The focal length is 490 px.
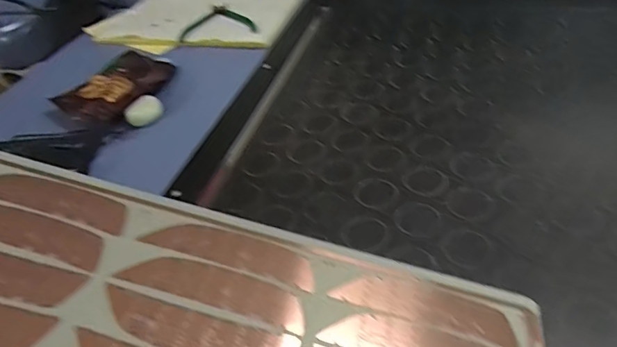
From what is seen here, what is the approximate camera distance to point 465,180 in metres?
0.488

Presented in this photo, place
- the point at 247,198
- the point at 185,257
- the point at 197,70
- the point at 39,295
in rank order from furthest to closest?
the point at 197,70
the point at 247,198
the point at 185,257
the point at 39,295

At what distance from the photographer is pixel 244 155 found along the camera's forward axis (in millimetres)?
552

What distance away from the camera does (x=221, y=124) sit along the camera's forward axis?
1.995 ft

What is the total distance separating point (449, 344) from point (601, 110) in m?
0.360

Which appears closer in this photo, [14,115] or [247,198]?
[247,198]

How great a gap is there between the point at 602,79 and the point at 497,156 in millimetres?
203

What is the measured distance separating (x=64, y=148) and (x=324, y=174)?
31.1 cm

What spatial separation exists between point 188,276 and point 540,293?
0.880 feet

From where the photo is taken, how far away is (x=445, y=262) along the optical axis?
0.411 meters

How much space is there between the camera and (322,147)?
551mm

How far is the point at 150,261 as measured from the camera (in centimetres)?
35.6

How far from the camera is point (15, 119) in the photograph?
739 millimetres

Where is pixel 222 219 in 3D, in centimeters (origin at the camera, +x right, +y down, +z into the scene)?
(-6.8, 3.7, 39.3)

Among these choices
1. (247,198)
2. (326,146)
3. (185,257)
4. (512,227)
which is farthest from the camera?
(326,146)

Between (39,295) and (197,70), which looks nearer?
(39,295)

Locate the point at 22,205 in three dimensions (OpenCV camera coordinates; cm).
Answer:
(-21.9, 2.4, 37.8)

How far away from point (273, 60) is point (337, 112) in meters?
0.179

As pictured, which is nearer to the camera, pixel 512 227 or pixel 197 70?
pixel 512 227

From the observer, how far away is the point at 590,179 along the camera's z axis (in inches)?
18.50

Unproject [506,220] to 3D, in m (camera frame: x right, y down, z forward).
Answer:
(0.178, 0.042, 0.444)

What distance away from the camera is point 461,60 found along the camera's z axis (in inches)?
26.24

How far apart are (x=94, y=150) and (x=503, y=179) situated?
1.504ft
